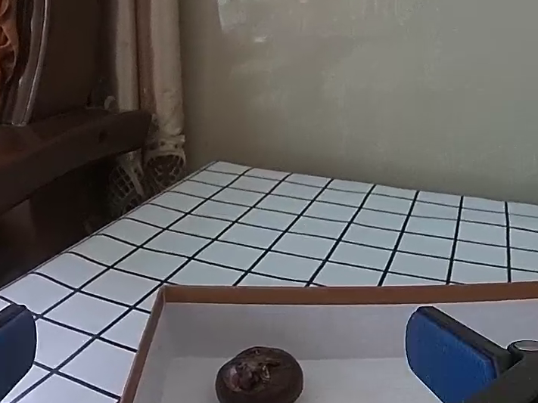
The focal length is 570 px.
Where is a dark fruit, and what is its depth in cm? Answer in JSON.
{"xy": [259, 385], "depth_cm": 25.0}
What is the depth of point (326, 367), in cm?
29.0
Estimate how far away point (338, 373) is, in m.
0.284
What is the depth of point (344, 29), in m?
0.598
